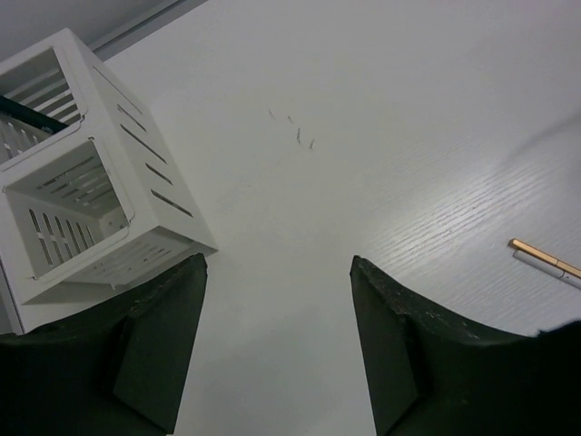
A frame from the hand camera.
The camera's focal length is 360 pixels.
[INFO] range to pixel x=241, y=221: 14 inches
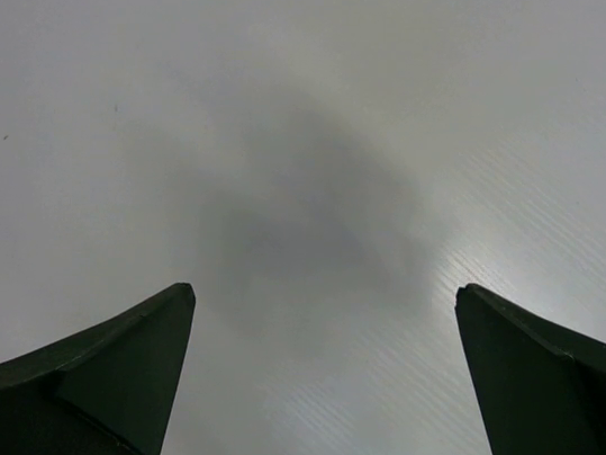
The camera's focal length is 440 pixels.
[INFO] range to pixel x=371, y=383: 12 inches
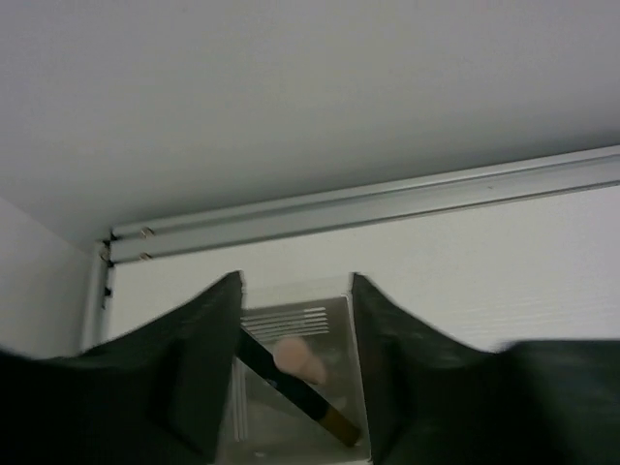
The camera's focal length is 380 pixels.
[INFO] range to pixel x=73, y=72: 10 inches
